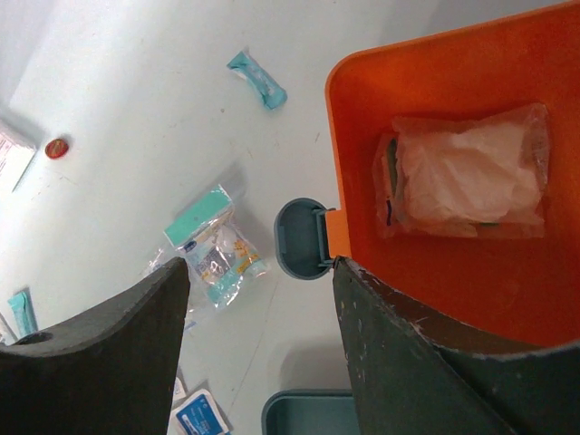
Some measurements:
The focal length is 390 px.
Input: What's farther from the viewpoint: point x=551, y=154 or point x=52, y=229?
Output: point x=52, y=229
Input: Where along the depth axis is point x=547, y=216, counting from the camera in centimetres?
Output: 30.9
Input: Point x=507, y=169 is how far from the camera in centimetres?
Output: 29.8
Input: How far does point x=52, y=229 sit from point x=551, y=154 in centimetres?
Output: 49.0
